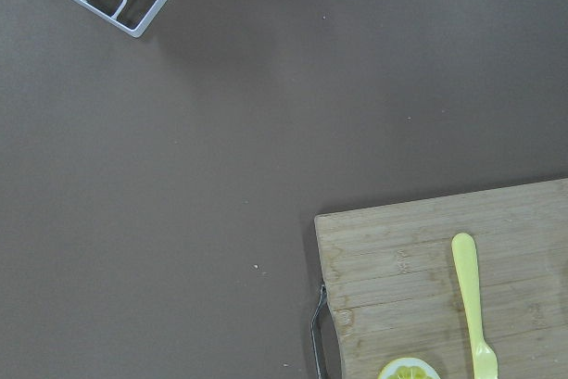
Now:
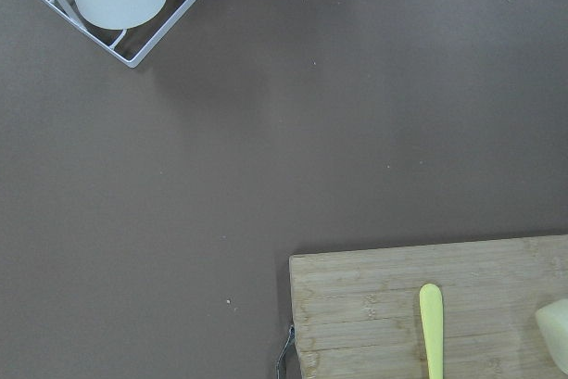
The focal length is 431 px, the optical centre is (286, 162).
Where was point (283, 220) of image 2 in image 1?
[304, 180]
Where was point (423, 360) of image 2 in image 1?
[461, 310]
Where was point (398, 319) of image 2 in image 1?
[432, 271]
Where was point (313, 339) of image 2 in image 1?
[346, 297]
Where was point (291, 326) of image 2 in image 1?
[322, 286]
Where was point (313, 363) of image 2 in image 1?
[348, 321]
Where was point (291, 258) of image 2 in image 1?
[316, 217]
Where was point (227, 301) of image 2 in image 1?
[255, 266]
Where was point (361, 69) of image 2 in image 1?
[373, 19]
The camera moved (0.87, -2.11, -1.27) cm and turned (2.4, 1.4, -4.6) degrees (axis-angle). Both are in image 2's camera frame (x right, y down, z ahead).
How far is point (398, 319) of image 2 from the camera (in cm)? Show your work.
Match in image 1: (432, 271)
Lens distortion: small
Corrected for the turn = (432, 271) rotated by (-2.4, -1.4, 4.6) degrees = (412, 301)
Shift in y = 301 − 319 = -18 px
Pixels from centre = 301 − 162 = 139 px
Depth = (focal length × move down − pixels from centre × move ahead) ÷ shift = (431 × (-2.11) − 139 × (-1.27)) ÷ (-18) = (-909.41 − (-176.53)) ÷ (-18) = -732.88 ÷ (-18) = 40.7 cm
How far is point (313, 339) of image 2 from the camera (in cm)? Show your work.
Match in image 1: (346, 297)
Lens distortion: small
Corrected for the turn = (346, 297) rotated by (-2.4, -1.4, 4.6) degrees = (324, 321)
Shift in y = 321 − 339 = -18 px
Pixels from centre = 321 − 162 = 159 px
Depth = (focal length × move down − pixels from centre × move ahead) ÷ shift = (431 × (-2.11) − 159 × (-1.27)) ÷ (-18) = (-909.41 − (-201.93)) ÷ (-18) = -707.48 ÷ (-18) = 39.3 cm
